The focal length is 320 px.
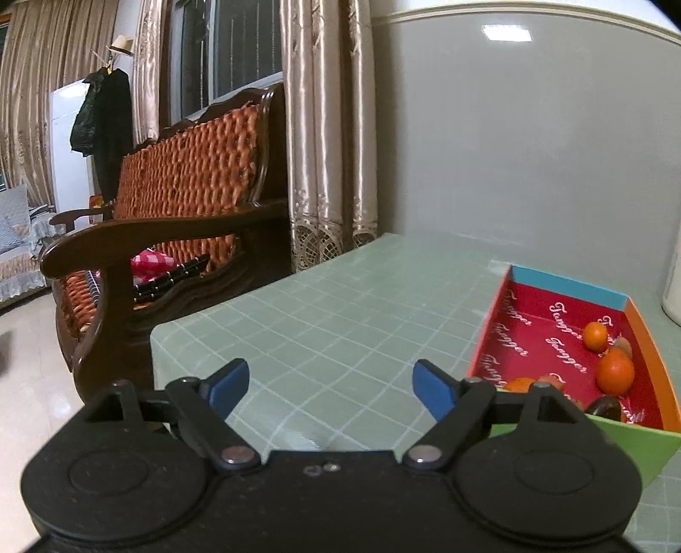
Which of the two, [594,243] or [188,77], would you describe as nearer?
[594,243]

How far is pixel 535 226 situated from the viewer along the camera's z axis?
1.688ft

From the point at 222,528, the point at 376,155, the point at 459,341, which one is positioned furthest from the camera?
the point at 376,155

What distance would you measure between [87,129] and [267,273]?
1873mm

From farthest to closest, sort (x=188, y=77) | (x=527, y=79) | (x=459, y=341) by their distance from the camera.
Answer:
(x=188, y=77) → (x=527, y=79) → (x=459, y=341)

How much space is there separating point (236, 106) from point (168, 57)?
46.45 inches

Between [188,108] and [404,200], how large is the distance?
1.44m

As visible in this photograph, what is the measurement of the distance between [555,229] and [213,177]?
865 mm

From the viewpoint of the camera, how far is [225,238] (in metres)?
0.78

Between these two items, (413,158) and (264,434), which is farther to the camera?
(413,158)

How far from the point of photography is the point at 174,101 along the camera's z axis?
1.43 m

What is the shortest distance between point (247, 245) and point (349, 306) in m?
0.47

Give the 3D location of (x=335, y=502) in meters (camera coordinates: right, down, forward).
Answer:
(0.000, 0.038, 0.047)

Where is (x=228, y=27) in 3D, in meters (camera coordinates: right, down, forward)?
(-0.473, -1.160, 1.002)

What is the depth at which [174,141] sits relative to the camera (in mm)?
1057

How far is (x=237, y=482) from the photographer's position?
0.05m

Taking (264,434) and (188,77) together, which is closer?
(264,434)

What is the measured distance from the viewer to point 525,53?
0.40 metres

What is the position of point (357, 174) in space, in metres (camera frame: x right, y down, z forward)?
(0.048, -0.239, 0.639)

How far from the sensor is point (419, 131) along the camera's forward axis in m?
0.61

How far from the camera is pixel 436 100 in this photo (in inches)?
21.89

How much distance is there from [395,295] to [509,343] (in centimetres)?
15.9

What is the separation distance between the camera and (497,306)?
0.874ft
